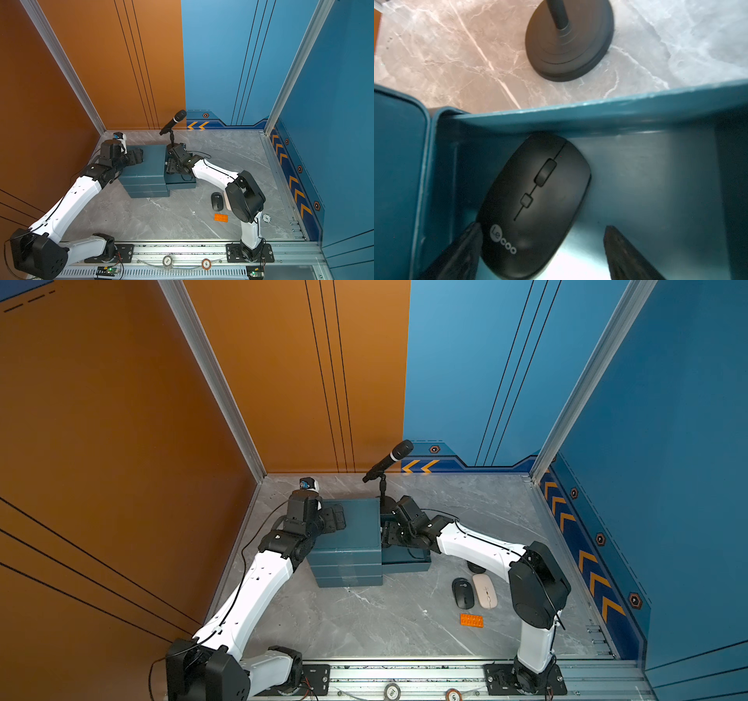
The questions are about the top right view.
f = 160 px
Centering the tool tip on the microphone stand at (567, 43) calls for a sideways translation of 2.7 centimeters to the right.
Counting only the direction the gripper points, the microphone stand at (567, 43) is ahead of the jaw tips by 16.4 centimeters.
